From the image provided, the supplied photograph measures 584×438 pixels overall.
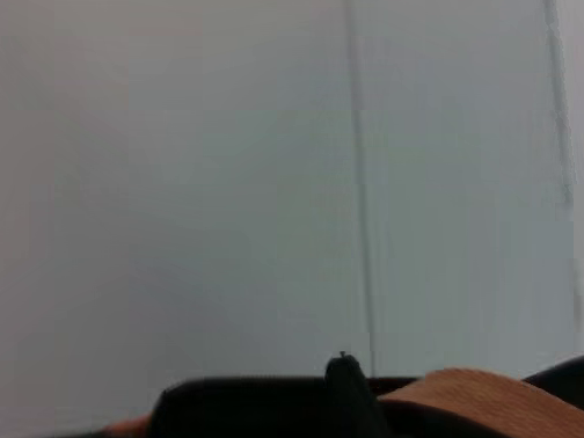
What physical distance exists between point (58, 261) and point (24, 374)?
0.08 m

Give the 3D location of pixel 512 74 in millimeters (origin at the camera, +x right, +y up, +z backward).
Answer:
(269, 176, -886)

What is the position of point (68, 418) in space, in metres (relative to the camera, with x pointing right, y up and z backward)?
(-0.148, -0.133, -0.462)

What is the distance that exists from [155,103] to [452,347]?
41.7 cm

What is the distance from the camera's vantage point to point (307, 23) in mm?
644

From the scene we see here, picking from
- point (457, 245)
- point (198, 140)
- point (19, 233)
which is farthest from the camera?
point (457, 245)

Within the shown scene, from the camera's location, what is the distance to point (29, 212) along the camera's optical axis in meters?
0.45

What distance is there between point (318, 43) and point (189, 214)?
0.22 m

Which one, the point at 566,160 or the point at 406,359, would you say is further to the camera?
the point at 566,160

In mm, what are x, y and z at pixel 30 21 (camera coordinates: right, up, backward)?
(-171, 129, -465)

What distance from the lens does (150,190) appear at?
51.6 centimetres

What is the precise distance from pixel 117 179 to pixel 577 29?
2.312 ft

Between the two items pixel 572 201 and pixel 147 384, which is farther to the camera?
pixel 572 201

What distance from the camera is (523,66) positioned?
906 mm

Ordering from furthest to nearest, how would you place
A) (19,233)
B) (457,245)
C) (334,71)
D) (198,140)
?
(457,245) > (334,71) > (198,140) > (19,233)

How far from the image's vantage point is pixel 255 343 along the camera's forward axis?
574 mm

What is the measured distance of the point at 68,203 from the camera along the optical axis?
0.47 m

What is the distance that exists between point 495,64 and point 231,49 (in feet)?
1.33

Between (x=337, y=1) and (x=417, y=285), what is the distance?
289 mm

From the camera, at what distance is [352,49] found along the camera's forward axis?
2.243ft

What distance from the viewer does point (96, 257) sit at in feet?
1.59

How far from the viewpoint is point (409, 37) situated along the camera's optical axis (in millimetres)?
746

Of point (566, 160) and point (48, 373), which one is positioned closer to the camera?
point (48, 373)
